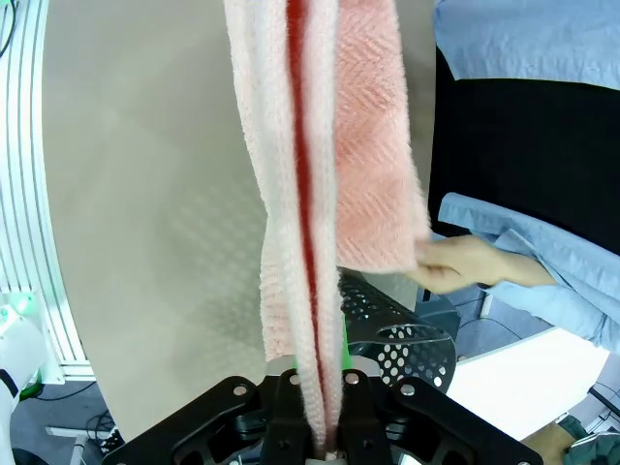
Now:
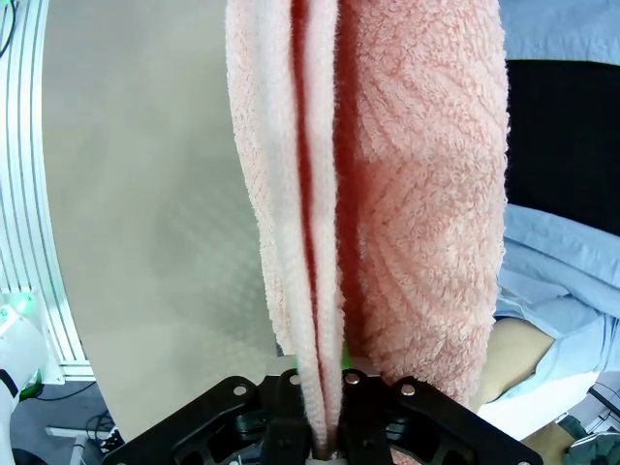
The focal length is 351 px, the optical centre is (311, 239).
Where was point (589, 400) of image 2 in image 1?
[589, 400]
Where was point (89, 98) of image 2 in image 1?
[89, 98]
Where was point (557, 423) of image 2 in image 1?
[557, 423]
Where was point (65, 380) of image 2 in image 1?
[65, 380]
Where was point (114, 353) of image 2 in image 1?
[114, 353]
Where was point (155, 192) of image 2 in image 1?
[155, 192]
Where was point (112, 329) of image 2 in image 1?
[112, 329]
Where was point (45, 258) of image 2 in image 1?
[45, 257]
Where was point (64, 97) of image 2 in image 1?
[64, 97]
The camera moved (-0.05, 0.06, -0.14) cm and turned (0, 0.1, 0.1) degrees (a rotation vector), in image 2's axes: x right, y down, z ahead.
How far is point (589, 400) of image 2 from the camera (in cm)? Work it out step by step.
In image 1: (589, 400)
Lens distortion: too large to triangulate
Depth: about 162.0 cm
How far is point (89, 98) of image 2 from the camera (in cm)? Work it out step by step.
In image 1: (89, 98)
Lens distortion: too large to triangulate
Depth: about 37.8 cm
